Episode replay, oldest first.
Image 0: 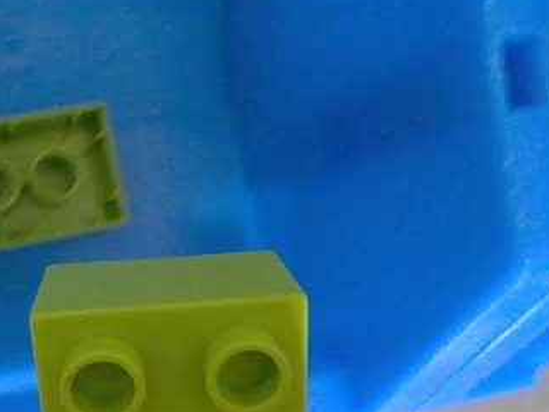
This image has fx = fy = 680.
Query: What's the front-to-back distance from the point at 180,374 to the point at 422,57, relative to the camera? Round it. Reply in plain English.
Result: The front-to-back separation from the point at 180,374 back to the point at 422,57 is 2 inches.
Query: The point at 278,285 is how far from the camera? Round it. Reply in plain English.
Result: The range from the camera to the point at 278,285 is 3 inches.
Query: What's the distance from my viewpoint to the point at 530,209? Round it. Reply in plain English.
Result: The camera depth at the point at 530,209 is 4 inches.
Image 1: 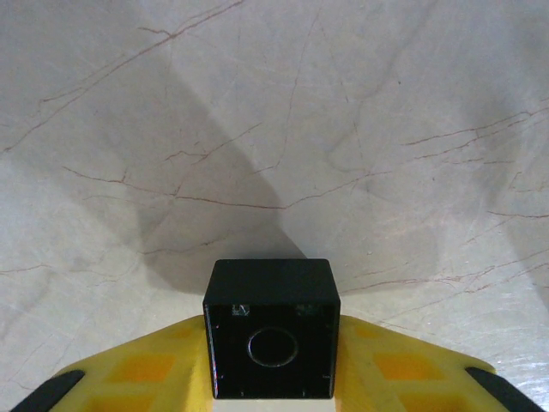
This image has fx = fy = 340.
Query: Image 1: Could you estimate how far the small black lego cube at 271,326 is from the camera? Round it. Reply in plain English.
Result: The small black lego cube at 271,326 is at a depth of 3 inches.
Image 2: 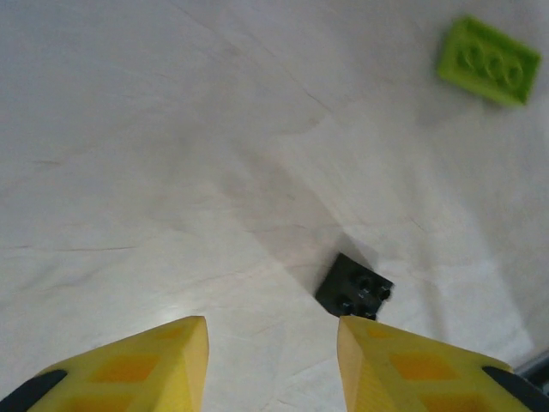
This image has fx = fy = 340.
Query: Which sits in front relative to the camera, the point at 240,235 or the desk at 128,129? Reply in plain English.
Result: Of the point at 240,235 and the desk at 128,129, nearest the camera position is the desk at 128,129.
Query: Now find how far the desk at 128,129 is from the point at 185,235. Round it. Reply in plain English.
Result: The real-world distance between the point at 185,235 and the desk at 128,129 is approximately 2 inches.
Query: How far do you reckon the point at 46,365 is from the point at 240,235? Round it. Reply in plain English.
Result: The Euclidean distance from the point at 46,365 to the point at 240,235 measures 5 inches.
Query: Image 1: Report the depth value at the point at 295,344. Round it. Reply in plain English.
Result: The point at 295,344 lies at roughly 3 inches from the camera.
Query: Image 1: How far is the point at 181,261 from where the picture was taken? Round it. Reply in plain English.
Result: The point at 181,261 lies at roughly 4 inches from the camera.
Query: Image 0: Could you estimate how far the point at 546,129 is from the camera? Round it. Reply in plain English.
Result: Looking through the camera, the point at 546,129 is about 4 inches away.
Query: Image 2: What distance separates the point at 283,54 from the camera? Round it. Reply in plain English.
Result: The distance between the camera and the point at 283,54 comes out to 7 inches.
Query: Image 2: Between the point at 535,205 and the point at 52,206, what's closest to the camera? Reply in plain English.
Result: Of the point at 535,205 and the point at 52,206, the shallower in depth is the point at 52,206.
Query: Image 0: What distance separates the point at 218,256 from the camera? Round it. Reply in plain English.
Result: The photo places the point at 218,256 at a depth of 4 inches.
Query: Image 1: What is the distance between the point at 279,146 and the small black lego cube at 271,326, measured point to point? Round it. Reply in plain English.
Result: The Euclidean distance from the point at 279,146 to the small black lego cube at 271,326 measures 2 inches.
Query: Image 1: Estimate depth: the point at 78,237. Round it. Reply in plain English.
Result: The point at 78,237 has a depth from the camera of 4 inches.
